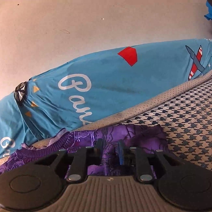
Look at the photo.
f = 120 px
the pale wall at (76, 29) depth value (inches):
12.8
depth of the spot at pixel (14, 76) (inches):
12.5
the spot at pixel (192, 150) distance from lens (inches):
7.2
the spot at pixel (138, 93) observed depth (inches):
13.6
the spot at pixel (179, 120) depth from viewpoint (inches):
10.1
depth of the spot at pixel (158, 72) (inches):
13.7
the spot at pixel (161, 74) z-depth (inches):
13.9
